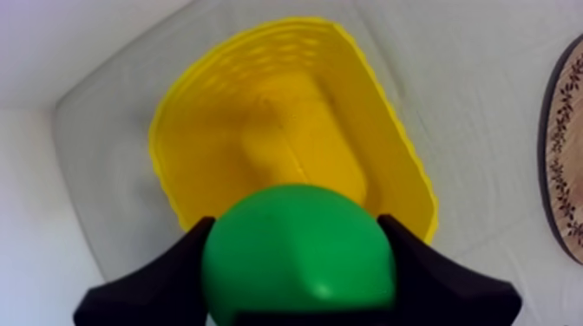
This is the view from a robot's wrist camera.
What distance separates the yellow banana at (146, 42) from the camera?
not in the image

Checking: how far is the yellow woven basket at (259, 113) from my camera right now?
about 35.6 centimeters

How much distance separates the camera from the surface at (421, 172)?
about 23.0 centimeters

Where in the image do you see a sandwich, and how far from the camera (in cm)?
not in view

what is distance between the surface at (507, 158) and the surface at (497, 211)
about 6.1 centimeters

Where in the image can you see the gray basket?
not found

